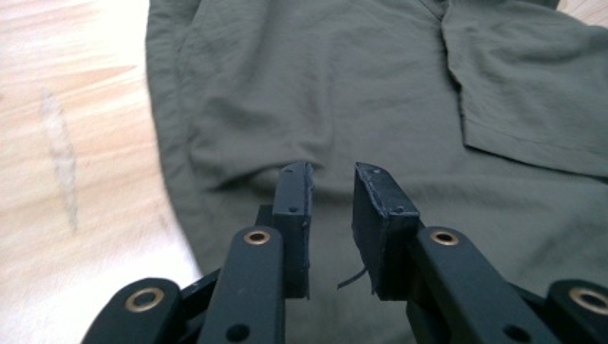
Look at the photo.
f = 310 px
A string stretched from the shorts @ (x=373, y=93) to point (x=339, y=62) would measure 37 millimeters.
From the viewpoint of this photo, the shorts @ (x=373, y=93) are 225 millimeters away.
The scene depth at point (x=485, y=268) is 60 millimeters.
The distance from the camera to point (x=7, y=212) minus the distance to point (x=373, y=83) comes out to -88 millimeters.
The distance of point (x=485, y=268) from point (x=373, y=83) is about 191 millimeters.
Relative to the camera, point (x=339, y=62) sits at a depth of 236 millimeters.
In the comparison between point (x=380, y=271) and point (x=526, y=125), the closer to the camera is point (x=380, y=271).
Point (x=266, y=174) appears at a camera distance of 173 millimeters.
